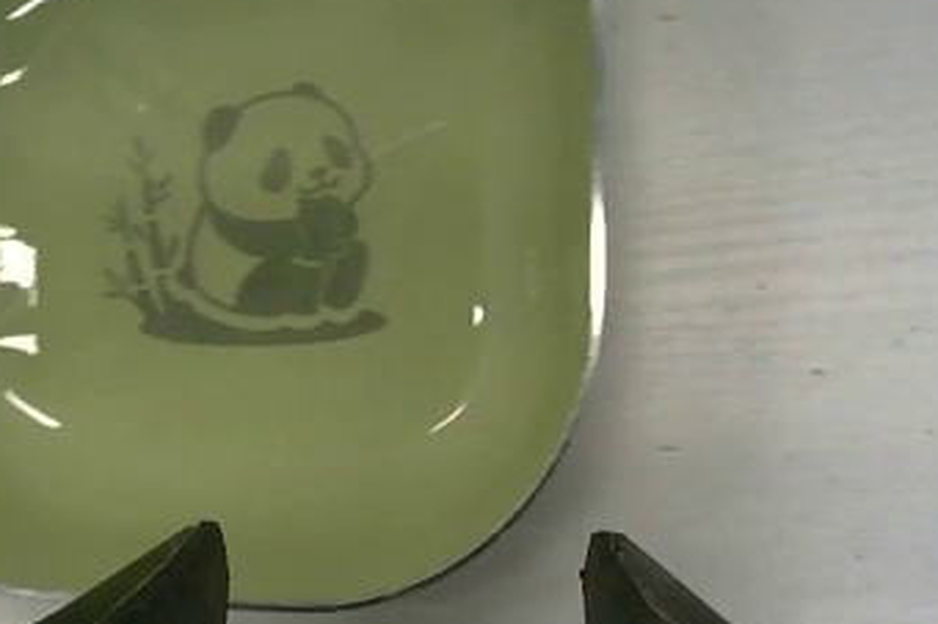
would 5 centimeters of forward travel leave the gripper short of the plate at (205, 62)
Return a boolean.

true

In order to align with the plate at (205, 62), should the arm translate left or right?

To grasp the plate at (205, 62), the jaws have to slide left.

